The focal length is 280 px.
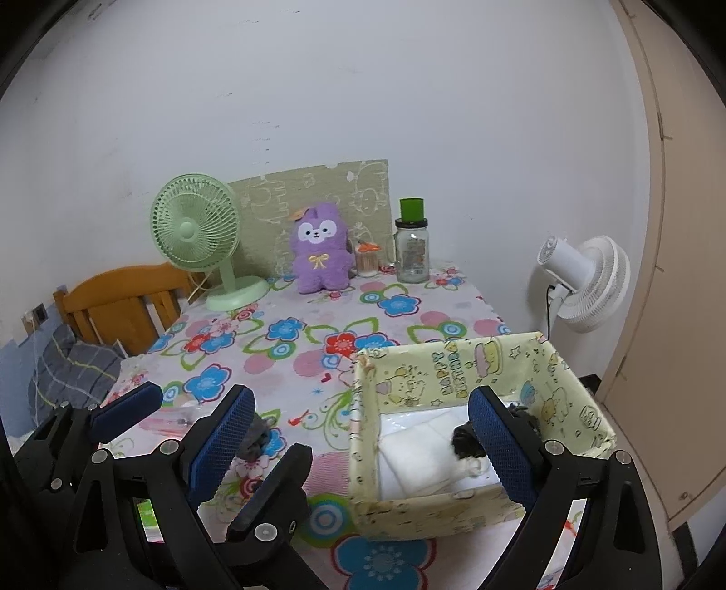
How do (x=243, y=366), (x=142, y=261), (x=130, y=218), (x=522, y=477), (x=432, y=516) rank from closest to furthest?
1. (x=522, y=477)
2. (x=432, y=516)
3. (x=243, y=366)
4. (x=130, y=218)
5. (x=142, y=261)

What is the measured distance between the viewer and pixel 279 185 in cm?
65.2

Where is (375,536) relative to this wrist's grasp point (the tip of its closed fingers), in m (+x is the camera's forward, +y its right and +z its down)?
(0.022, 0.009, 0.124)

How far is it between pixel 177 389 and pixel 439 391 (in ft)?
1.278

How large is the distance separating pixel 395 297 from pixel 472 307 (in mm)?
158

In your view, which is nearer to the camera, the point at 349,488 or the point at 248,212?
the point at 349,488

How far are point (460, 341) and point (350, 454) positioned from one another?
0.152 meters

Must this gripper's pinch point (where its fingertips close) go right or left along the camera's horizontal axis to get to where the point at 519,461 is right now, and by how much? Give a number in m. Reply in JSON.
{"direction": "right", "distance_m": 0.047}

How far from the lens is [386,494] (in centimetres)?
20.5

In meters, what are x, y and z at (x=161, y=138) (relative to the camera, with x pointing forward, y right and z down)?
(0.542, -0.581, -0.505)

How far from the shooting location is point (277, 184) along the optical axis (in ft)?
2.131

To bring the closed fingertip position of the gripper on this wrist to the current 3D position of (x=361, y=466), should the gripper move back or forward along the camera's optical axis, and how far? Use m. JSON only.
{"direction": "forward", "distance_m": 0.029}

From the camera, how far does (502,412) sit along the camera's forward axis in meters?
0.088

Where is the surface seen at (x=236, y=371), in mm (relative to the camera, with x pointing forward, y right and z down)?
(403, -195, 95)

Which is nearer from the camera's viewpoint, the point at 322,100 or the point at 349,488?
the point at 349,488

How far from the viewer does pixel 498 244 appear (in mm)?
728

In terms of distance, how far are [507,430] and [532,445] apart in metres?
0.012

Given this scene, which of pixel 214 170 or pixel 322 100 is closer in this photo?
pixel 322 100

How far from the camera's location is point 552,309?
65.2 centimetres

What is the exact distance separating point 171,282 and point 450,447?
860 mm

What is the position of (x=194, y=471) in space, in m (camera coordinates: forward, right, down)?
(0.061, -0.049, 0.047)

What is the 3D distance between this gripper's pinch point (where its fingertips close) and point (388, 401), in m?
0.166

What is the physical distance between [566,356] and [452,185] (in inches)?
34.74

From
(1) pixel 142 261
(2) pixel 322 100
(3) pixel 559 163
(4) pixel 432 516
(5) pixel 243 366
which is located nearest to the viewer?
(4) pixel 432 516

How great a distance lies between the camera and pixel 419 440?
0.238 m

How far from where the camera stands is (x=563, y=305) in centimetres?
63.7

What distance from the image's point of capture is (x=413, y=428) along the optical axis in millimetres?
255
